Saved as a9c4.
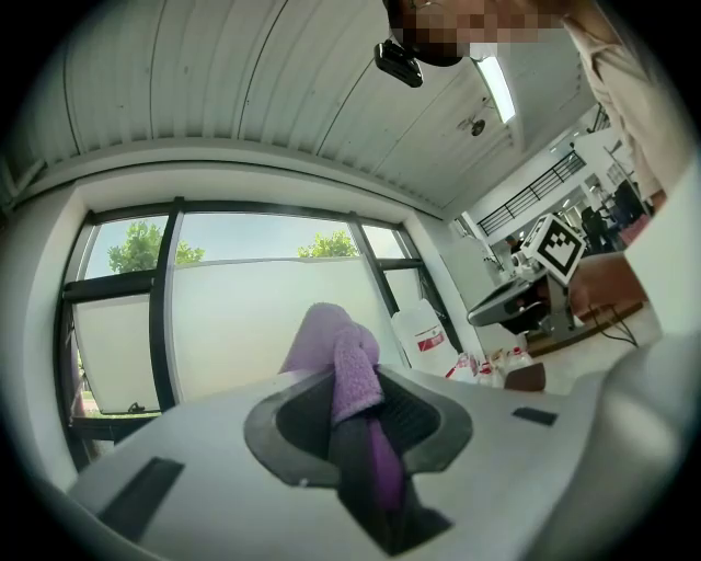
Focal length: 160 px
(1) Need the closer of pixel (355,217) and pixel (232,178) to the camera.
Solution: Pixel (232,178)
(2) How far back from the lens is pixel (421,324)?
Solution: 0.89 m
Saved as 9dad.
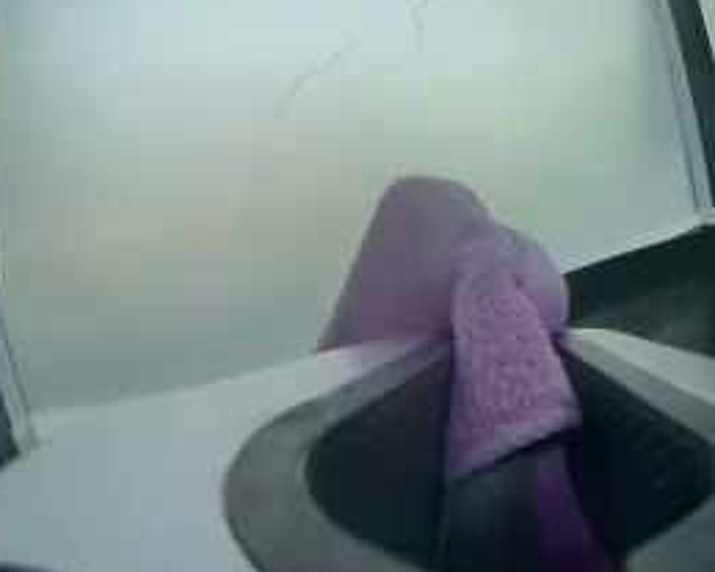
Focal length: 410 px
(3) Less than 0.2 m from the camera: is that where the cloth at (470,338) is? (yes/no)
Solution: Yes
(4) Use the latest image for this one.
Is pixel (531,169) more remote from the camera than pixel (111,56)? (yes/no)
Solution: Yes
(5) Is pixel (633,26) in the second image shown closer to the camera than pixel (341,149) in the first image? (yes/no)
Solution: Yes
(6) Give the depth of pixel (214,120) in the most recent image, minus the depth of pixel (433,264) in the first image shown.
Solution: -1.36 m
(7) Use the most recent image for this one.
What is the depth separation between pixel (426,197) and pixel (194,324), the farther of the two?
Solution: 0.62 m
